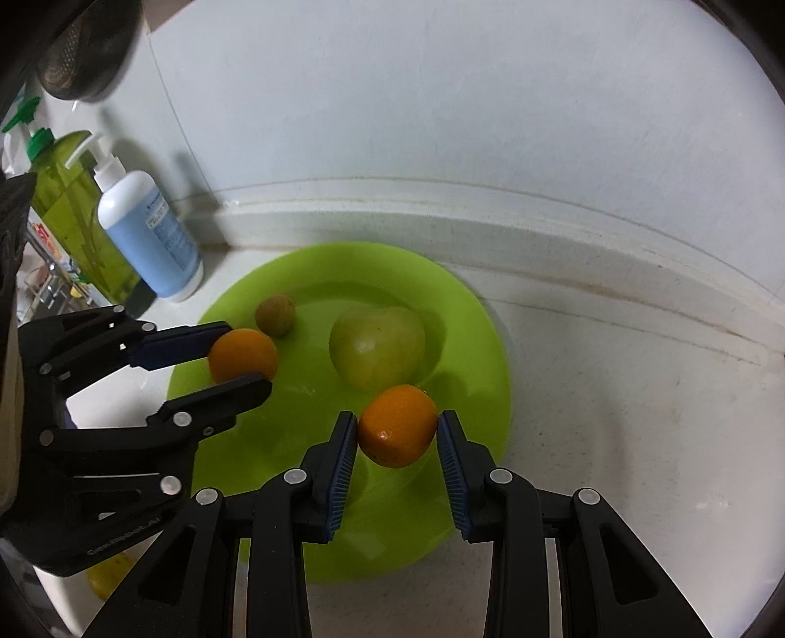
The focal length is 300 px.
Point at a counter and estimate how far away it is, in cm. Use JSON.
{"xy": [613, 393], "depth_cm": 15.7}
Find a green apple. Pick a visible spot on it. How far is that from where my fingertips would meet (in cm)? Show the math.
Where the fingertips would meet: at (399, 421), depth ≈ 12.9 cm
Green apple: at (377, 346), depth ≈ 13.9 cm
Forward = object depth - fingertip depth = 13.9 - 12.9 = 1.0 cm
Right of the fingertips ≈ -1.0 cm
Down from the fingertips ≈ -3.3 cm
Distance = √(forward² + right² + down²) = √(1.0² + (-1.0)² + (-3.3)²) = 3.6 cm
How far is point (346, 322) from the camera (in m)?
0.147
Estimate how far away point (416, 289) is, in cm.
19.3
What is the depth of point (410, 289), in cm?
19.5
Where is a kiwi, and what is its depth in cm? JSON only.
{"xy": [275, 314], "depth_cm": 18.1}
